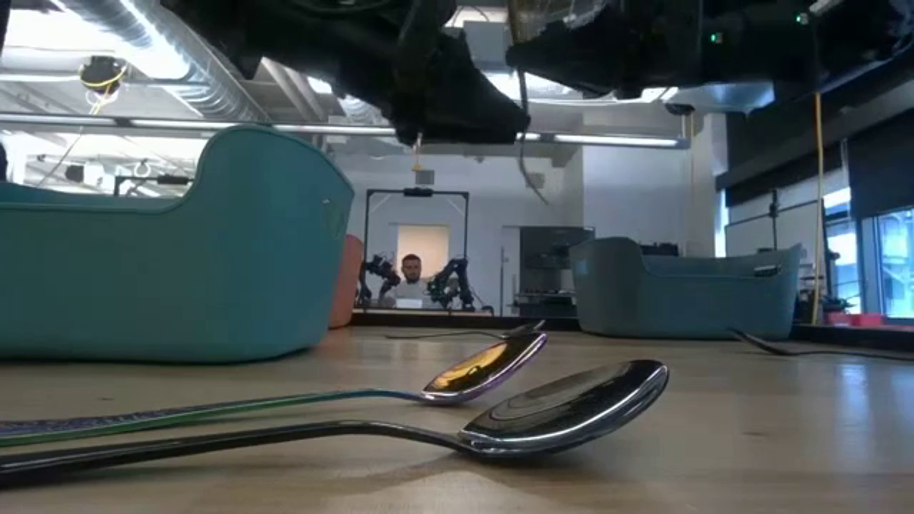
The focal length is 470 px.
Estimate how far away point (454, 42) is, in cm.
29.9
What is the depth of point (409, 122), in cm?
38.5
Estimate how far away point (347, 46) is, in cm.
31.7
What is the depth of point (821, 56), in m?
0.34
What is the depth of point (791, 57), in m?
0.33
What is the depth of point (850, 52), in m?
0.33
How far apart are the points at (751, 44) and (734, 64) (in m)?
0.01
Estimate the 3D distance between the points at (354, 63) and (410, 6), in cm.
7.9
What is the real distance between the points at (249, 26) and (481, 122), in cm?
17.2
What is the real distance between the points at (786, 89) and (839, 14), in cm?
5.4
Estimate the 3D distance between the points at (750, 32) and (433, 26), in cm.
22.2
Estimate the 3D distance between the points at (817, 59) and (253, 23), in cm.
39.0
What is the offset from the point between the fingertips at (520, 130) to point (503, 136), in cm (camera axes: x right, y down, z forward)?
-1.2, 0.0, 1.7
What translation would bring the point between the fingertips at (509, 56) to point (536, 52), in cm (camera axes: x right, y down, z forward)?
1.9, 0.1, -0.9
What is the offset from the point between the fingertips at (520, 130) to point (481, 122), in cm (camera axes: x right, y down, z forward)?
-3.1, 0.3, -3.4
